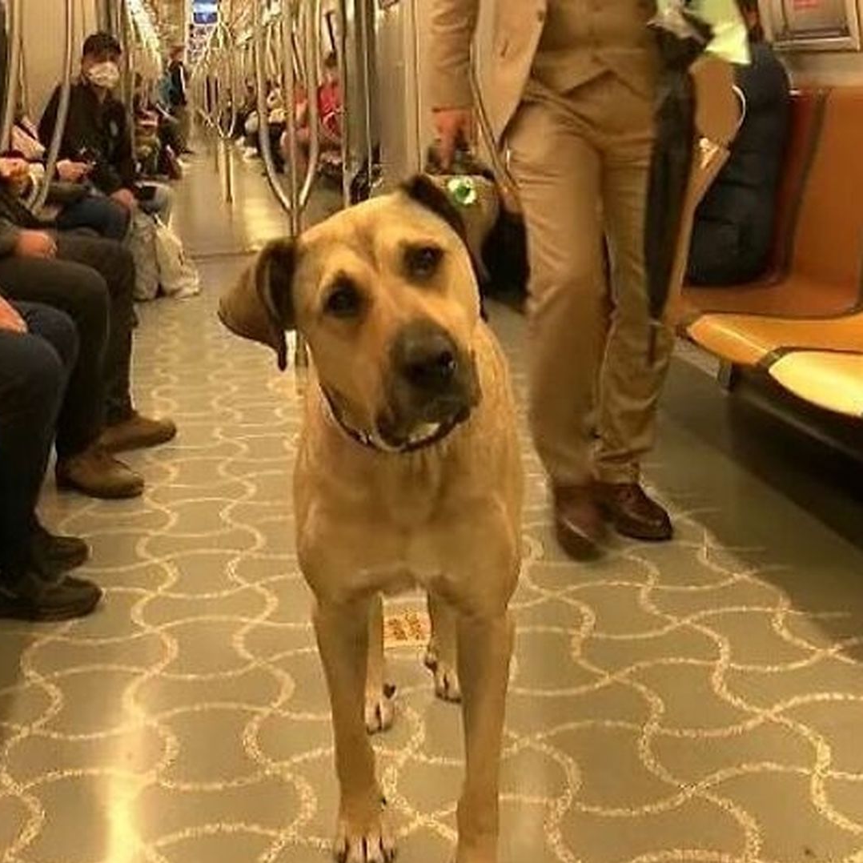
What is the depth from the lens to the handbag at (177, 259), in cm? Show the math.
Edges: (159, 218), (177, 298)
Real size parallel to the image plane ≈ 40.0 cm
Size in pixels = sqrt((177 - 159)^2 + (298 - 218)^2) = 82 px
Focal length ≈ 1420 px
Depth = focal length * real size / size in pixels = 1420 * 40.0 / 82 = 692.7 cm
